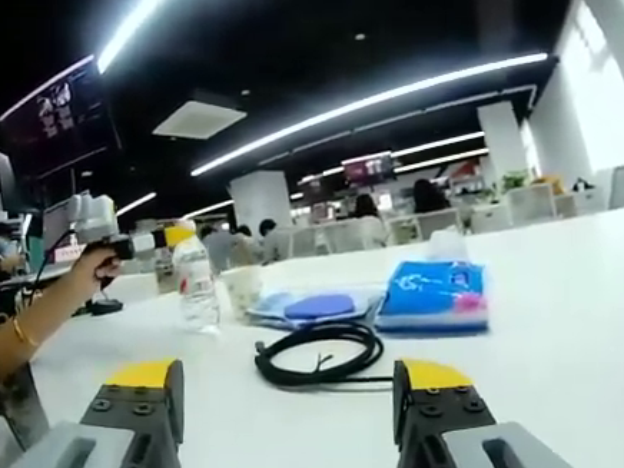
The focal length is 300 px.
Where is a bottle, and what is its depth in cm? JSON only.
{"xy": [199, 301], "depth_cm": 43.5}
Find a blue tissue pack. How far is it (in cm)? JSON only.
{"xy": [431, 295], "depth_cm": 29.5}
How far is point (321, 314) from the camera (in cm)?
42.2
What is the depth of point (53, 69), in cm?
203.6
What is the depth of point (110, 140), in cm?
87.4
